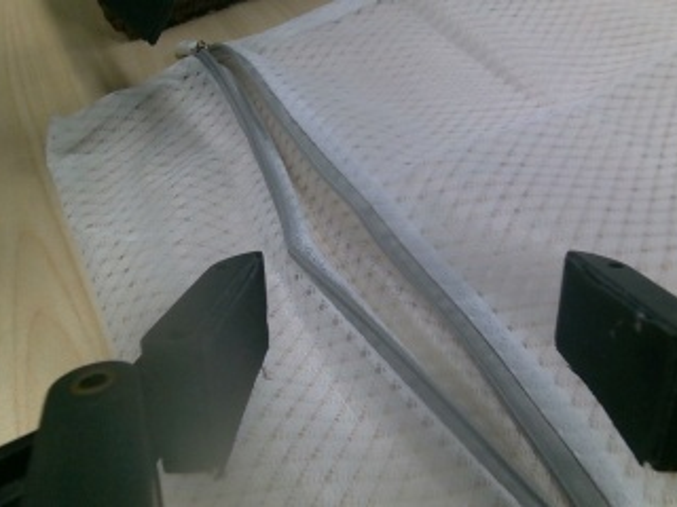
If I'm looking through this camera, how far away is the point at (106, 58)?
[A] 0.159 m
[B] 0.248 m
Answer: B
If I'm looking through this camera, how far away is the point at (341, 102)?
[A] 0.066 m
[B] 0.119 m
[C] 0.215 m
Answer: C
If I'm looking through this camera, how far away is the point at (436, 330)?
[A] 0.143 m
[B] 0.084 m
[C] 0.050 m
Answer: A
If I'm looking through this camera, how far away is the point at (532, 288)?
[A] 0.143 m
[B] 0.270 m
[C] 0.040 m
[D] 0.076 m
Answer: A
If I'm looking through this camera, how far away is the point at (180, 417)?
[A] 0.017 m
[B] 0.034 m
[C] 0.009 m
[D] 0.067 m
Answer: D
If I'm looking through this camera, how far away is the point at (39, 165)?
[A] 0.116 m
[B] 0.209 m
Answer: B
